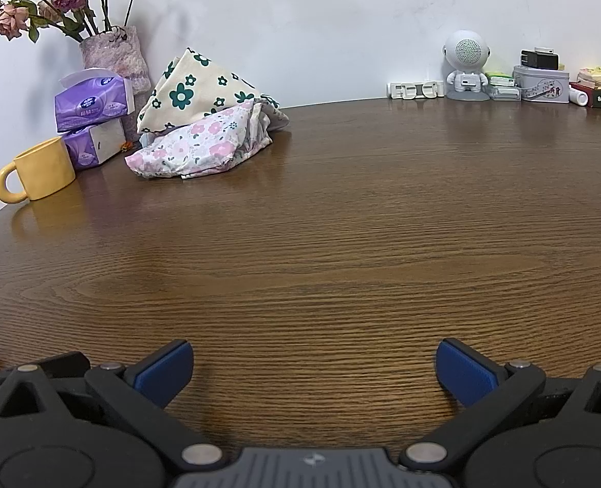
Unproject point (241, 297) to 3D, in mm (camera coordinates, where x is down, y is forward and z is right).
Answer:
(31, 227, -35)

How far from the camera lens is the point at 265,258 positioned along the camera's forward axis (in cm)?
25.9

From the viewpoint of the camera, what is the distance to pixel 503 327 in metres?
0.17

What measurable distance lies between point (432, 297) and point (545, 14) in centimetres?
74.1

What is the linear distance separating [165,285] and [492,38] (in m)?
0.73

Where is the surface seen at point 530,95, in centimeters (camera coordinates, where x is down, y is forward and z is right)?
(-27.9, 58.7, 42.4)

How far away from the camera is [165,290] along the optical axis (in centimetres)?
24.5

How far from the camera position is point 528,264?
0.669ft

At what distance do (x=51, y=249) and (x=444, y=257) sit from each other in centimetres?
36.2

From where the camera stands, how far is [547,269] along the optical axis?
0.20 meters

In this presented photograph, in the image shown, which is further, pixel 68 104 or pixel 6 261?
pixel 68 104

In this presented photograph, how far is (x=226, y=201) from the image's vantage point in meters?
0.35

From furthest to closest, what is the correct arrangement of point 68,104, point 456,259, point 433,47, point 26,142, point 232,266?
point 26,142
point 433,47
point 68,104
point 232,266
point 456,259

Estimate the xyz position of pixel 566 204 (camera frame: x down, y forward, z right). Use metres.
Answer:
(-0.033, 0.254, 0.212)

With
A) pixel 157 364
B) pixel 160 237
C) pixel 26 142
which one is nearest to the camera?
pixel 157 364

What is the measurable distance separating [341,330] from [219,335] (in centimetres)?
6.5

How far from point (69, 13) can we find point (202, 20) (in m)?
0.29

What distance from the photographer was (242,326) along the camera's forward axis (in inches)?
8.01

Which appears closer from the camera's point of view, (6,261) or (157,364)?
(157,364)

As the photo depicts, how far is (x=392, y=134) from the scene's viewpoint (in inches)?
18.08

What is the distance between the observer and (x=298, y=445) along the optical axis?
137 millimetres

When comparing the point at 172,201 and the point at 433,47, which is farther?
the point at 433,47

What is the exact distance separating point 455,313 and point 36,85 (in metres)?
1.06
